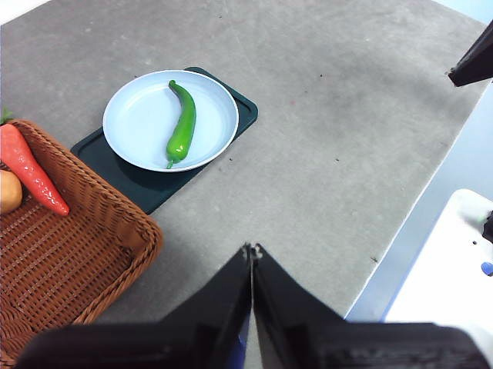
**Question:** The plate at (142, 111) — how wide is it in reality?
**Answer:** 0.201m

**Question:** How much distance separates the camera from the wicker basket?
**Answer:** 0.432m

